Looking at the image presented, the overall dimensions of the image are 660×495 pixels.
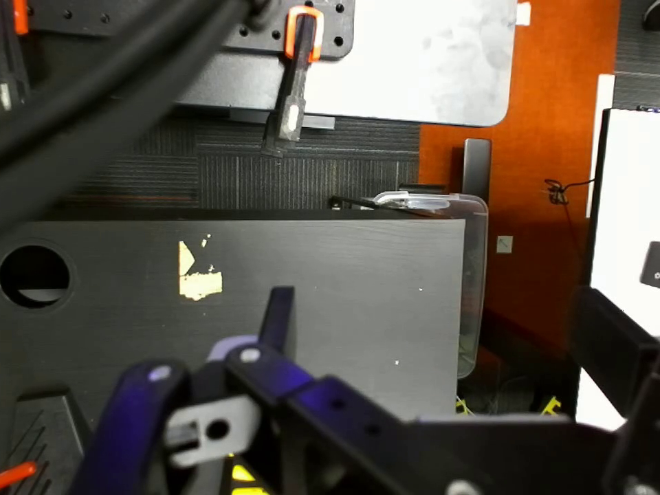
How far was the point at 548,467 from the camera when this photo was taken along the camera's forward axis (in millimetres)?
84

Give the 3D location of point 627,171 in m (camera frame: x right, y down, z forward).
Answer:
(0.508, -0.130, 0.858)

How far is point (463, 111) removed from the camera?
0.531 meters

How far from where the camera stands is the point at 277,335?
126 millimetres

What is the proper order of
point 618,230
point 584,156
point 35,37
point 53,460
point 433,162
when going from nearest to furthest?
point 35,37 → point 53,460 → point 618,230 → point 433,162 → point 584,156

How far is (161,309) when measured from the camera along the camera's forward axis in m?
0.611

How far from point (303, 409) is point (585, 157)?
1.805m

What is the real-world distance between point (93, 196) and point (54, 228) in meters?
0.795

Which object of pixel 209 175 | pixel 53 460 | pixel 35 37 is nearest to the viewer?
pixel 35 37

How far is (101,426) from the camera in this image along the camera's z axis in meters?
0.092

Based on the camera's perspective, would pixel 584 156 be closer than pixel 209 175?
No

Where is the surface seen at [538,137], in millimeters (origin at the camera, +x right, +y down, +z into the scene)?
(665, -352, 1601)

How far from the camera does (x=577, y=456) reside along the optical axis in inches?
3.41

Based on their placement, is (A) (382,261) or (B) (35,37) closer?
(B) (35,37)

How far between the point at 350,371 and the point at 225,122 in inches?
34.70

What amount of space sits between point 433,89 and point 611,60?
4.724ft

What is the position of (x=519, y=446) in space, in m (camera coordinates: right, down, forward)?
(0.034, 0.035, 0.089)

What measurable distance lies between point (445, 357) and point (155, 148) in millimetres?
953

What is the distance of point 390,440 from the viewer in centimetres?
8.2

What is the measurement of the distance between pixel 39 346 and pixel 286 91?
414 millimetres

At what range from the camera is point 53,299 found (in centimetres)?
58.2

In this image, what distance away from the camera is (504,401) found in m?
1.644

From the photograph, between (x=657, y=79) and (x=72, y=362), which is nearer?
(x=72, y=362)
